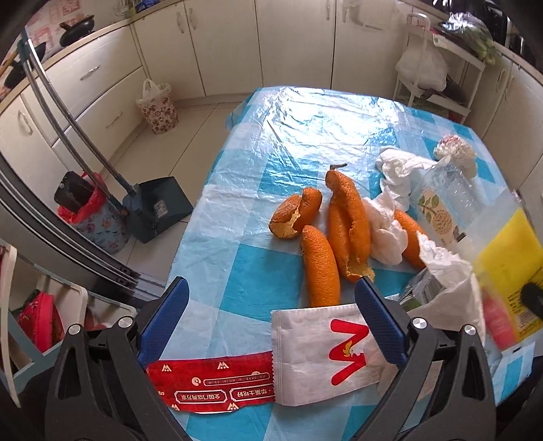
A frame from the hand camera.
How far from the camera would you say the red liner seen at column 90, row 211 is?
46.5 centimeters
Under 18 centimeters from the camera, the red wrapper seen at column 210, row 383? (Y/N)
Y
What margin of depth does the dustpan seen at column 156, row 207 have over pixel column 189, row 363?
61.9 centimeters
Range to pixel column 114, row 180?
89.1 centimeters
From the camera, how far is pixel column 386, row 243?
14.4 centimeters
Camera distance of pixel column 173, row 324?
8.7 centimeters
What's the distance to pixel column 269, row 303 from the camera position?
14.7 centimeters
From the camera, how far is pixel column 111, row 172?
49.4 centimeters
